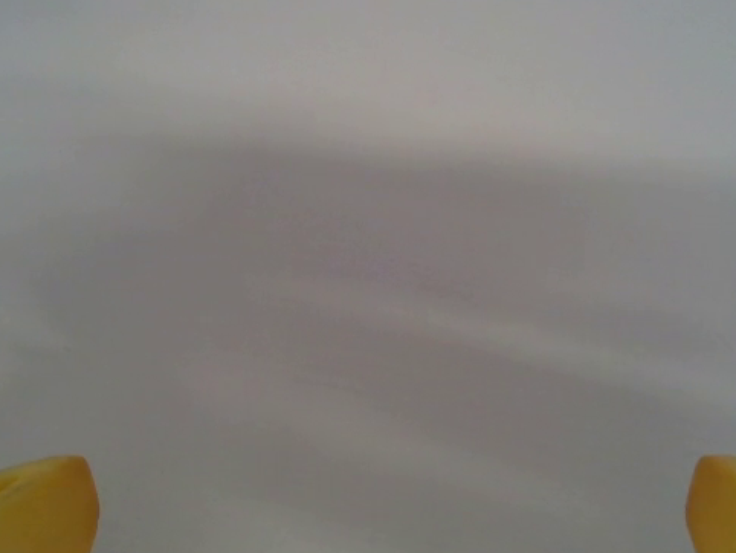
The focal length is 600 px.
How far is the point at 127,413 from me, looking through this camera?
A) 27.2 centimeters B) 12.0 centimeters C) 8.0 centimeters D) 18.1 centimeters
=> A)
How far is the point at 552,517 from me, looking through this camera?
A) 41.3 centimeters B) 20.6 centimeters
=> B)
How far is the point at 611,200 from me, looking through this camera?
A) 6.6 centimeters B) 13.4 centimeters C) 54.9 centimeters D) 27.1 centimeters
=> D)
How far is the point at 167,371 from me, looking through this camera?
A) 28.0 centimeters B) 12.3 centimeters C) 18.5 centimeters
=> A)
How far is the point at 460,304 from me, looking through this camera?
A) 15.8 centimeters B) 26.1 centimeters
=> B)
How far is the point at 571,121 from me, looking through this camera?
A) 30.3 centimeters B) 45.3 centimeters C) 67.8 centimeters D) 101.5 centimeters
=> A)
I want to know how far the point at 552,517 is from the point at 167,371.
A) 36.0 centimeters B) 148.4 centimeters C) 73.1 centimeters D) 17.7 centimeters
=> D)
